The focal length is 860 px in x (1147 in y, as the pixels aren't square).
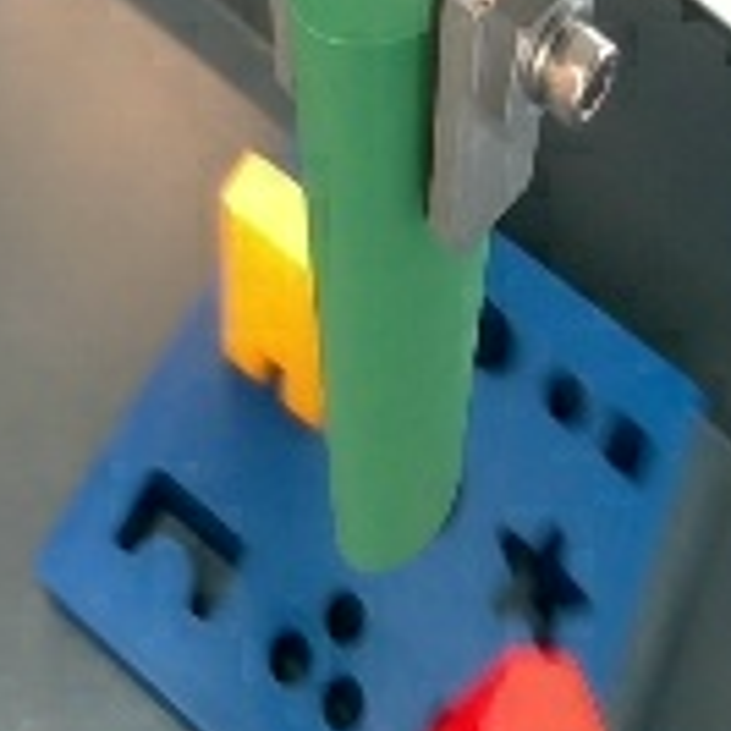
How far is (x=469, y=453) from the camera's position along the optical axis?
0.405 m

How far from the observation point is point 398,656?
1.219 ft

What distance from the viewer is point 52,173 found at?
478 mm

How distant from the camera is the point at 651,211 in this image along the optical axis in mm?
446

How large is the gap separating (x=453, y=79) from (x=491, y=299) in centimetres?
32.0

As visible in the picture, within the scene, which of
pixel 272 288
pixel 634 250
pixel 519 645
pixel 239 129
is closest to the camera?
pixel 272 288

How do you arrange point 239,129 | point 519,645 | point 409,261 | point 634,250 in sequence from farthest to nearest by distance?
point 239,129
point 634,250
point 519,645
point 409,261

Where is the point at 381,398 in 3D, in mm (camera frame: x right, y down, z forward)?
(3, 5, 178)

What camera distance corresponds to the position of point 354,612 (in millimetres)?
388

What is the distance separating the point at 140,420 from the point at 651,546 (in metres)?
0.239

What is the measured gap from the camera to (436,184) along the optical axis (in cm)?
13.0

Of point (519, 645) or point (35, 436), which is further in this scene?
point (35, 436)

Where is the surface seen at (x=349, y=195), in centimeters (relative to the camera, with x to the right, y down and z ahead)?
(-0.3, -2.1, 13.8)

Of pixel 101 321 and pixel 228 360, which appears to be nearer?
pixel 228 360

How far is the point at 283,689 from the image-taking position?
362mm

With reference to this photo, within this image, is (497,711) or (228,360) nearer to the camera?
(497,711)

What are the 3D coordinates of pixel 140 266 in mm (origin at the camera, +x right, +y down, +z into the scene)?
(-123, -41, 467)

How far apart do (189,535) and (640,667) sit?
22.8 centimetres

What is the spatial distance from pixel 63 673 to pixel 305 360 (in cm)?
16.1

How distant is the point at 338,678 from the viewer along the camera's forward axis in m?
0.369

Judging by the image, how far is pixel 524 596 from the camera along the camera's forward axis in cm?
42.3

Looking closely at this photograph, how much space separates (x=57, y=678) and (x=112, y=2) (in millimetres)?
302

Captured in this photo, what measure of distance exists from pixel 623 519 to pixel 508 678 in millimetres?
153
